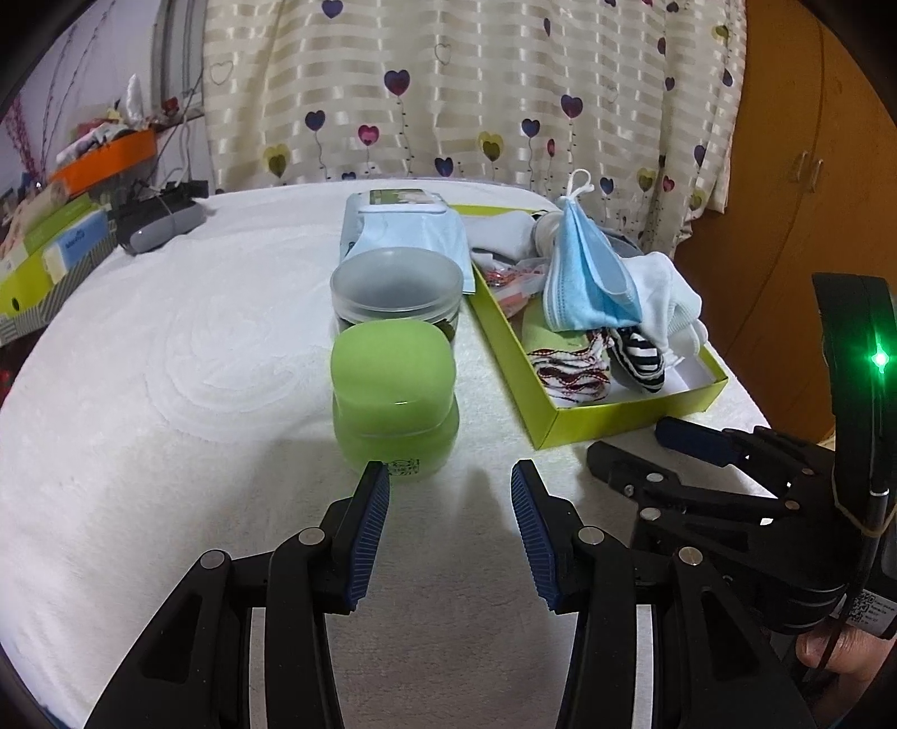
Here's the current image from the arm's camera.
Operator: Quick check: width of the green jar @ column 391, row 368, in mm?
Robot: 45 mm
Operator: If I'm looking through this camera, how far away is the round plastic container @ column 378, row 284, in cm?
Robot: 17.0 cm
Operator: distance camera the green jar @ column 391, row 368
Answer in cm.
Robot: 12.5 cm
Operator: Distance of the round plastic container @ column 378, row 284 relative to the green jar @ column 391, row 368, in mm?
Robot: 65 mm
